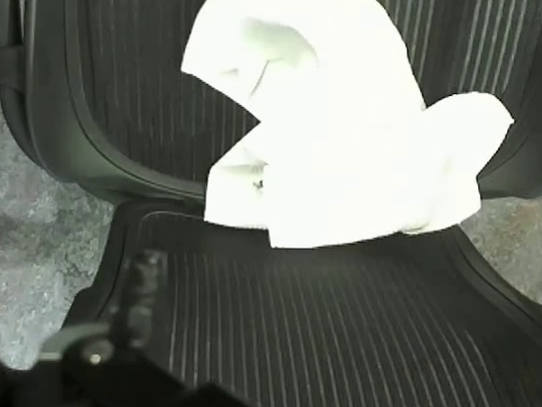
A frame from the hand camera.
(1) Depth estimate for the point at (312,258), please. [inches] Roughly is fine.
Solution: 29 inches
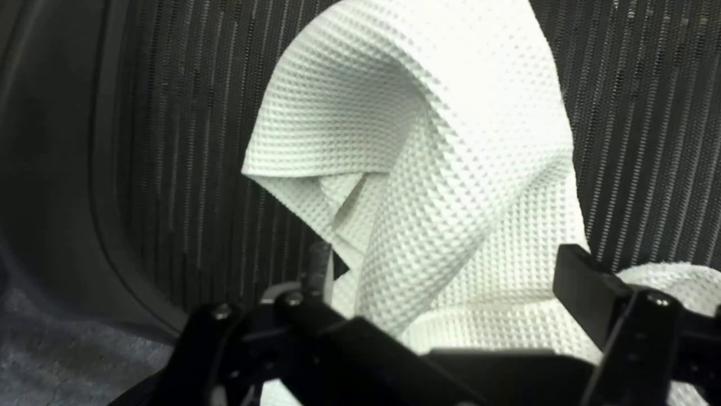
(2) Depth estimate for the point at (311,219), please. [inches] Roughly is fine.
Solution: 11 inches
